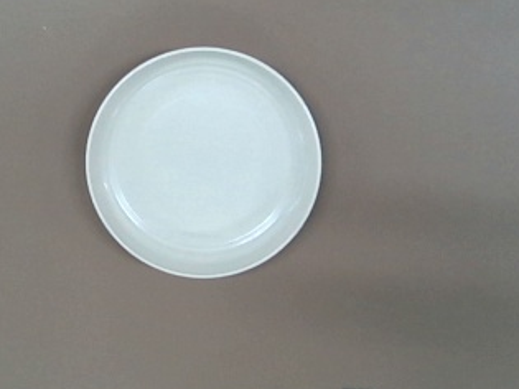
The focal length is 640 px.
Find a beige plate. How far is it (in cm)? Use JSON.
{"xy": [201, 164], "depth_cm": 55.6}
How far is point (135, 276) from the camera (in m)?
0.586
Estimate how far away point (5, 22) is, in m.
0.538
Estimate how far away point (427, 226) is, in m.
0.570
